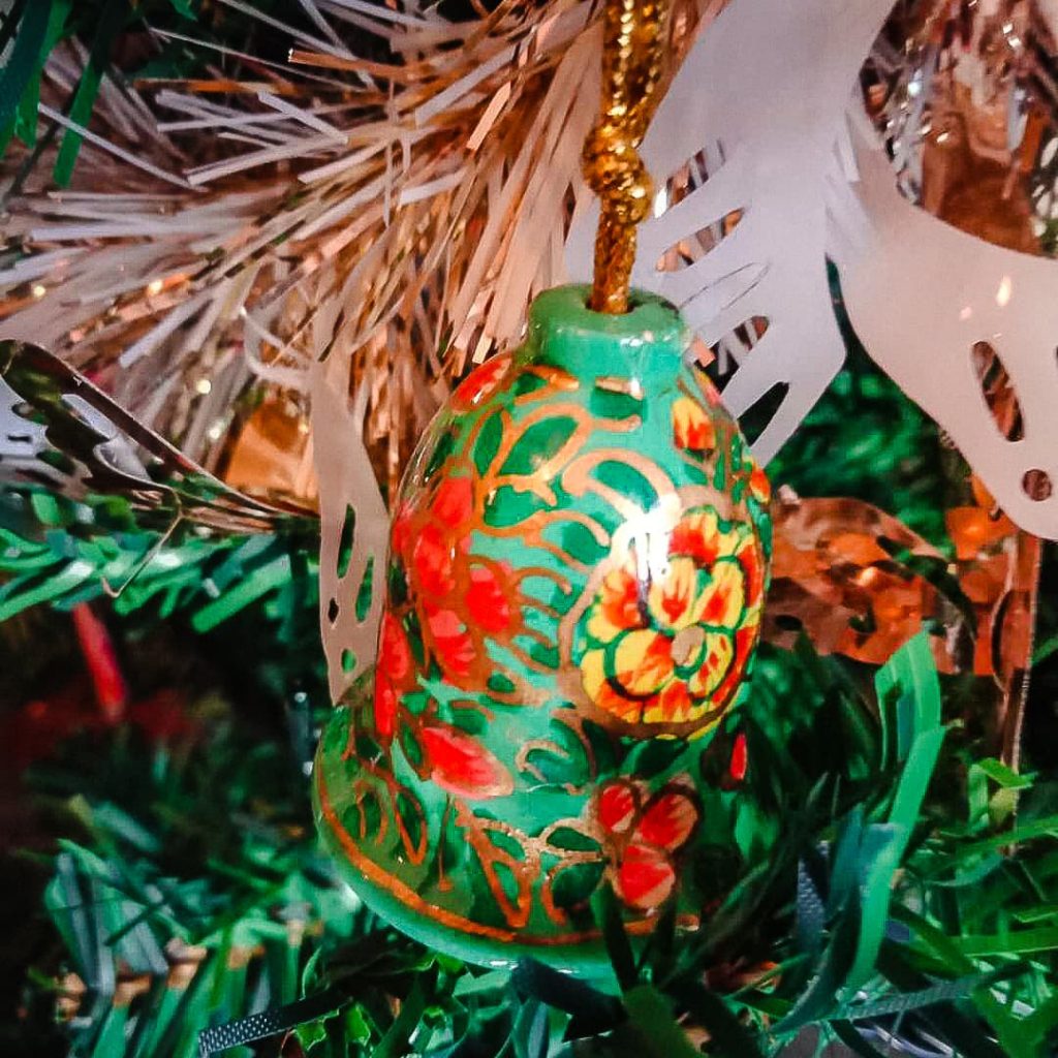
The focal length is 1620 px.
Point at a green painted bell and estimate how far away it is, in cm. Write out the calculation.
Position in the image: (554, 647)
Edges: (474, 959), (644, 298)
Span in the image = sqrt((644 - 474)**2 + (959 - 298)**2) = 683 px
Physical span ~ 5.8 cm
Distance from the camera = focal length * physical span / span in the image = 1620 * 5.8 / 683 = 13.8 cm
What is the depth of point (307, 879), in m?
0.162
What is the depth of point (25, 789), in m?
0.172
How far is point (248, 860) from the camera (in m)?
0.165
